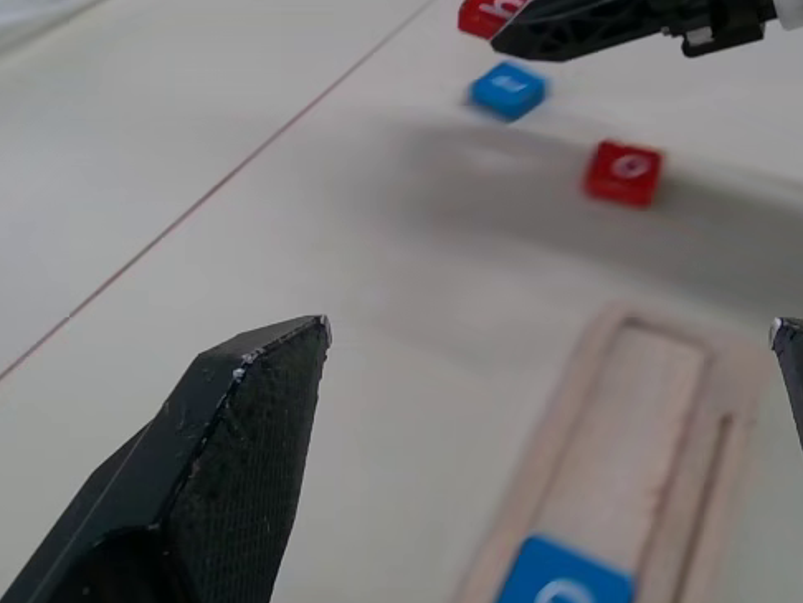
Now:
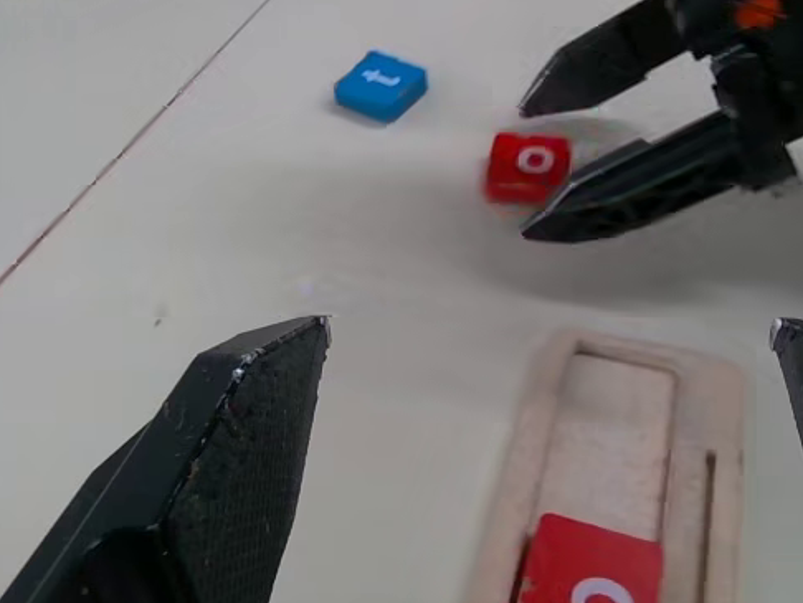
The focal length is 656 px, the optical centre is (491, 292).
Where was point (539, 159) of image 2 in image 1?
[634, 166]
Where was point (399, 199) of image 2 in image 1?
[507, 184]
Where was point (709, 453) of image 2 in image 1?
[725, 416]
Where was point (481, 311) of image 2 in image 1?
[558, 281]
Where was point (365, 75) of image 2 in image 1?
[496, 80]
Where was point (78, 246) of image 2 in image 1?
[256, 186]
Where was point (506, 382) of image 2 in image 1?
[567, 337]
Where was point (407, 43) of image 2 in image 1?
hidden
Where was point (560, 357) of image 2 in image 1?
[609, 329]
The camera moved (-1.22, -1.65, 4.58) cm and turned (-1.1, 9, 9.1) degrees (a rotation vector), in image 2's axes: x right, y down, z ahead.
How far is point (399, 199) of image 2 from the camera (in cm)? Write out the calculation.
In image 1: (507, 184)
Lens distortion: small
With the camera's turn undone = (507, 184) rotated by (1.1, -9, -9.1) degrees = (385, 177)
Parallax in y = 177 - 199 = -22 px
Pixels from centre = 177 - 292 = -115 px
Depth = (focal length * move down - pixels from centre * move ahead) / parallax = (656 * (-1.65) - (-115) * 4.58) / (-22) = (-1082.4 - (-526.7)) / (-22) = -555.7 / (-22) = 25.3 cm
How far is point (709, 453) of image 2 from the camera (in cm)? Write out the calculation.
In image 1: (725, 416)
Lens distortion: small
With the camera's turn undone = (725, 416) rotated by (1.1, -9, -9.1) degrees = (629, 369)
Parallax in y = 369 - 453 = -84 px
Pixels from centre = 369 - 292 = 77 px
Depth = (focal length * move down - pixels from centre * move ahead) / parallax = (656 * (-1.65) - 77 * 4.58) / (-84) = (-1082.4 - 352.66) / (-84) = -1435.06 / (-84) = 17.1 cm
